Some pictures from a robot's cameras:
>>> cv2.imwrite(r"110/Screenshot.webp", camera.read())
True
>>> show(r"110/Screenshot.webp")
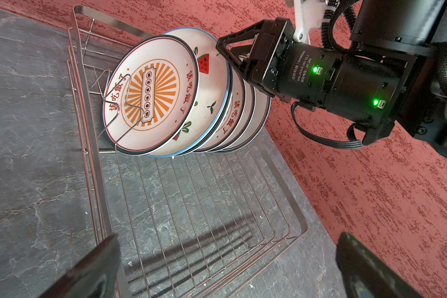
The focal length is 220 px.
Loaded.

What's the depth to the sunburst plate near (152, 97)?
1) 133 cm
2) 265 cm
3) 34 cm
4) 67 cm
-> 3
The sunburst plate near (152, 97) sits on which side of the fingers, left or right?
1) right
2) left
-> 2
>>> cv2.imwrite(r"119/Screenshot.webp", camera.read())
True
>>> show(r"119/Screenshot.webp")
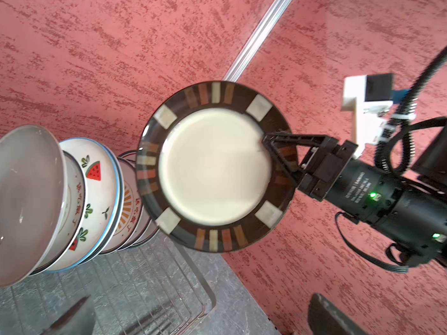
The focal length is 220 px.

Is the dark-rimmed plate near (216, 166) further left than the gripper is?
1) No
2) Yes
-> 1
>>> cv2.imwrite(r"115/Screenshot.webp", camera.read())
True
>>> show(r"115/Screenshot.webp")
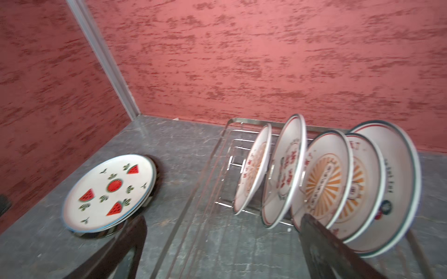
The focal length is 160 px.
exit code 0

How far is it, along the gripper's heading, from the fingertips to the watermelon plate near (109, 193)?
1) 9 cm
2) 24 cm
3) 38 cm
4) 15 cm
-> 2
